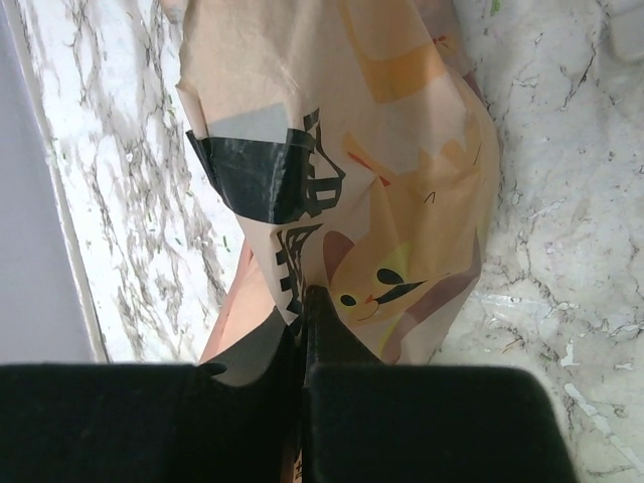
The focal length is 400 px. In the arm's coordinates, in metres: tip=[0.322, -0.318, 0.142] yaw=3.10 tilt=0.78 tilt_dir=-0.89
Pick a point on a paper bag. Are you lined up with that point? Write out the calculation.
Paper bag: at (345, 140)
Where the gripper would land if it went straight down: (419, 224)
Offset right in the image ≈ 0.016 m (as if seen from straight overhead; perspective puts the point's pixel left of the landing spot)
Offset up in the image ≈ 0.058 m
Image right, in the arm's axes = (cos(yaw), sin(yaw)) = (cos(3.10), sin(3.10)) = (-0.999, 0.042)
Image up, in the arm's axes = (-sin(yaw), cos(yaw)) = (-0.042, -0.999)
Move = offset right · image right + offset up · image up = 0.016 · (-0.999, 0.042) + 0.058 · (-0.042, -0.999) = (-0.018, -0.057) m
New position = tip + move = (0.322, -0.318) + (-0.018, -0.057) = (0.304, -0.375) m
Length of the move = √((-0.018)² + (-0.057)²) = 0.060 m
Lined up (within 0.02 m)? 0.060 ≥ 0.02, so no
